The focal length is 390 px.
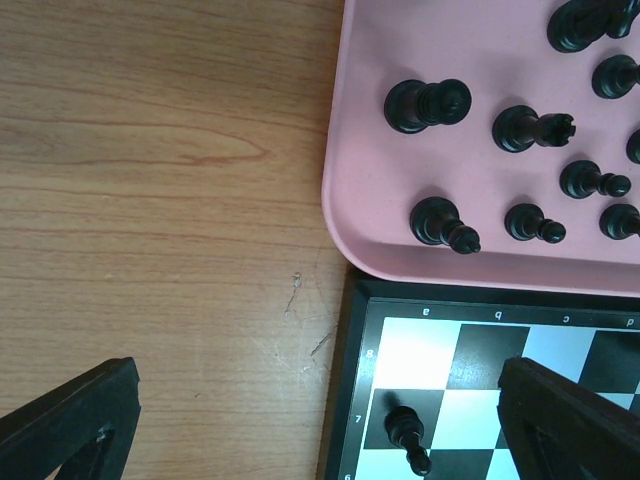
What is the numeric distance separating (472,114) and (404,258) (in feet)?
0.197

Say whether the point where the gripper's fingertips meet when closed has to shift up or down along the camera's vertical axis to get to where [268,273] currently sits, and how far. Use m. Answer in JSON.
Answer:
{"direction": "up", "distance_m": 0.022}

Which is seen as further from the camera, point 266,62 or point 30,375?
point 30,375

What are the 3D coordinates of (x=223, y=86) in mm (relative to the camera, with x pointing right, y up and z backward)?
(-33, 55, -138)

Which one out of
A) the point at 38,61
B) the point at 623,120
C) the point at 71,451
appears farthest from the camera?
the point at 623,120

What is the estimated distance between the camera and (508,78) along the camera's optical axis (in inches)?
5.69

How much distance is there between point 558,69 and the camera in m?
0.146

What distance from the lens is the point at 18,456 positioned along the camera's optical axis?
0.058 metres

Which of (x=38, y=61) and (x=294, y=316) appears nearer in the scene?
(x=38, y=61)

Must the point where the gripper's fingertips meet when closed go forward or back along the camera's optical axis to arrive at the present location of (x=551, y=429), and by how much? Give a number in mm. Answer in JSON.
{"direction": "back", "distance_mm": 20}

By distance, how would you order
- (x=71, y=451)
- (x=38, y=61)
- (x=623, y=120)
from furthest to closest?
(x=623, y=120)
(x=38, y=61)
(x=71, y=451)

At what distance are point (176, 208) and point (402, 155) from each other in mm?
87

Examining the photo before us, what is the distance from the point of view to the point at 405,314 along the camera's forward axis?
0.153 metres

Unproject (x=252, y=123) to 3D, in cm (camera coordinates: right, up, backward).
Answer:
(-2.3, 4.3, -14.2)

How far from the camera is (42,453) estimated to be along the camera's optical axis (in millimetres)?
63

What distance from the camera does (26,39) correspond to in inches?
4.97

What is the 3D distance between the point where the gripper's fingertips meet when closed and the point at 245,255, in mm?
73

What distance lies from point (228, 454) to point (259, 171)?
0.431 feet

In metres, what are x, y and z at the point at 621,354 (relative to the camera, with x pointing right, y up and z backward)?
(0.136, -0.050, -0.172)

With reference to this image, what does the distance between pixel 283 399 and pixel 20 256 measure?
12.0 centimetres

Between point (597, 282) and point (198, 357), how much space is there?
0.172 meters

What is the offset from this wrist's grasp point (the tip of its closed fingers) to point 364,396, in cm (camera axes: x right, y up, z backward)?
(1.9, -3.0, -6.7)

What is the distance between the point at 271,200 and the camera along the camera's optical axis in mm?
151

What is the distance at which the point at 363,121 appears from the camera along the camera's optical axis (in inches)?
5.58

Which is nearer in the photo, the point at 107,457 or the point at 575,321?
the point at 107,457

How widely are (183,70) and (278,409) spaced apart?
145mm

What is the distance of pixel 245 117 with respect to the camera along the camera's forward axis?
0.142 m
